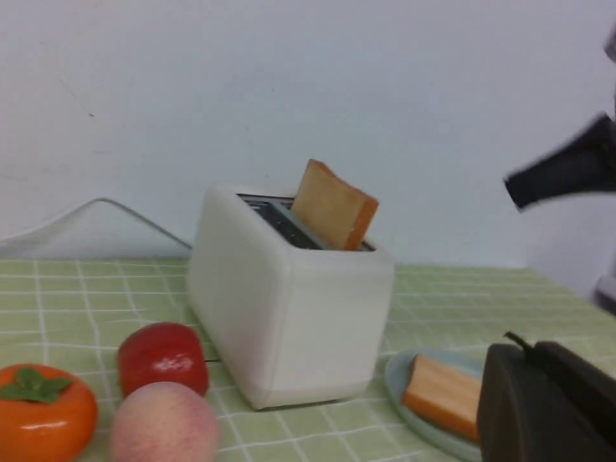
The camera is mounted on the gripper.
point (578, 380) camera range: 99 mm
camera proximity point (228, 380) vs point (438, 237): Point (228, 380)
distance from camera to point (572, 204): 1146 mm
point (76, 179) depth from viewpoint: 723 mm
